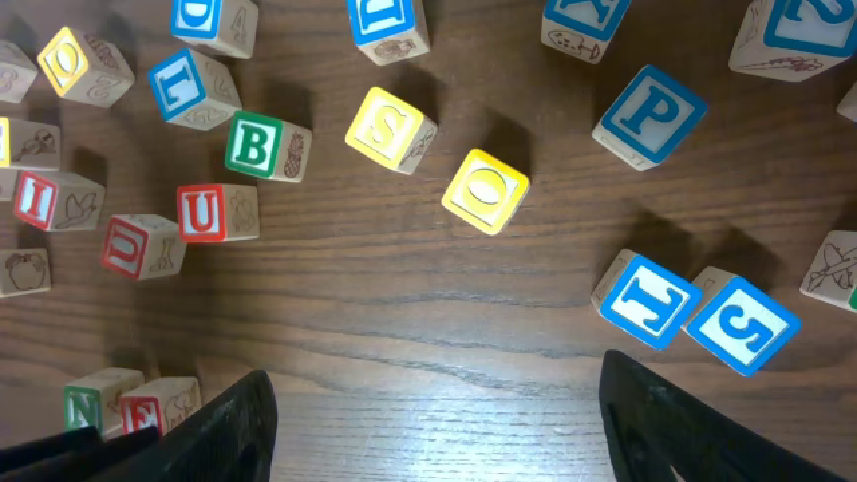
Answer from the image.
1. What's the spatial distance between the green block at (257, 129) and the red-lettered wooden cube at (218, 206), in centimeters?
4.6 cm.
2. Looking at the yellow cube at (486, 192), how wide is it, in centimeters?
3.0 cm.
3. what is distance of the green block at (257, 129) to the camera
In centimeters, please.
21.8 cm.
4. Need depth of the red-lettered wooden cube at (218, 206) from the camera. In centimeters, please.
22.7 cm.
